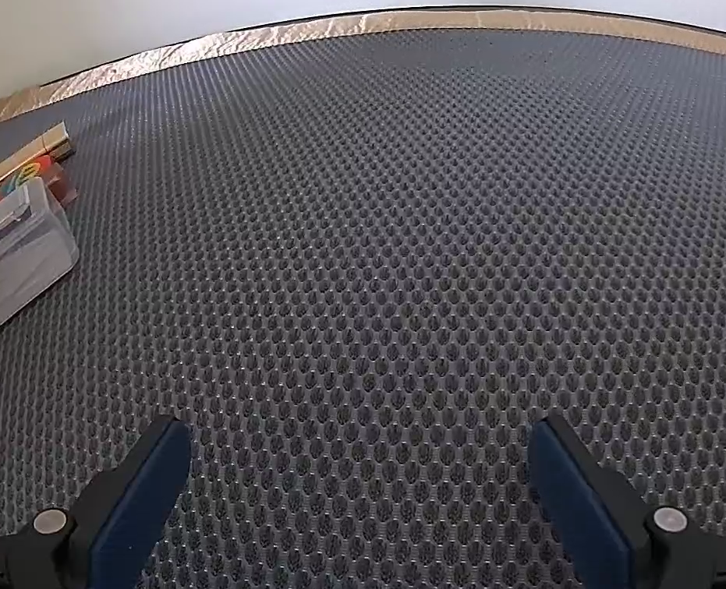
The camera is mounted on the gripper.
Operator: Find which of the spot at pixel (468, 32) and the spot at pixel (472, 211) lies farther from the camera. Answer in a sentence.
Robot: Comparing the spot at pixel (472, 211) and the spot at pixel (468, 32), the more distant object is the spot at pixel (468, 32).
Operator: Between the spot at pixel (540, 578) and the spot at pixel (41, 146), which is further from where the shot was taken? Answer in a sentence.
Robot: Given the spot at pixel (41, 146) and the spot at pixel (540, 578), the farther one from the lens is the spot at pixel (41, 146).
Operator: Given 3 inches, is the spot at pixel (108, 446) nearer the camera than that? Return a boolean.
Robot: false
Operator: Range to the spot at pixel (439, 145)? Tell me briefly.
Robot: The spot at pixel (439, 145) sits 8.6 inches from the camera.
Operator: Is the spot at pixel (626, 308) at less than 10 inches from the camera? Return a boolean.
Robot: true
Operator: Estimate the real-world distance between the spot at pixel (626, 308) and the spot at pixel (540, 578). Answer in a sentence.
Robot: Going straight from the spot at pixel (626, 308) to the spot at pixel (540, 578) covers 3.7 inches.
